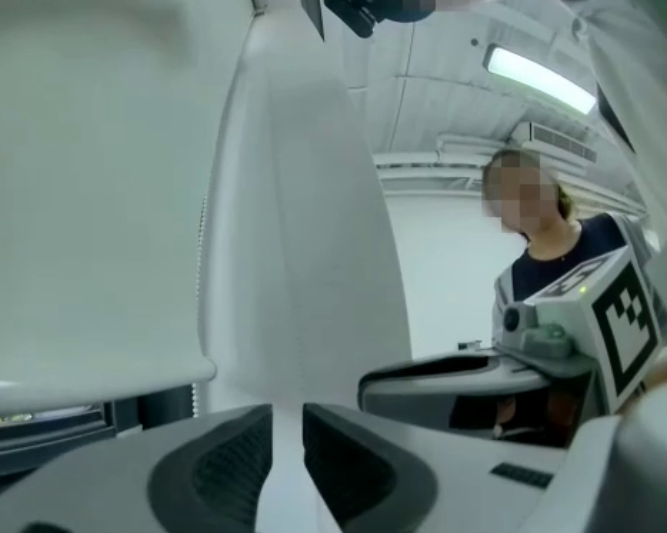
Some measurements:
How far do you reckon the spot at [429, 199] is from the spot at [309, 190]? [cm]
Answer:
Roughly 218.5 centimeters.
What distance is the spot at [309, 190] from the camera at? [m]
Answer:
Roughly 0.267 meters.
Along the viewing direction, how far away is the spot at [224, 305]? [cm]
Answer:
Roughly 21.8 centimeters.
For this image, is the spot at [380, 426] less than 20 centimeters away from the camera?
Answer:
Yes.
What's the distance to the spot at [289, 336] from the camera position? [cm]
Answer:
Roughly 20.7 centimeters.
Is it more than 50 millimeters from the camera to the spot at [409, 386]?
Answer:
Yes.
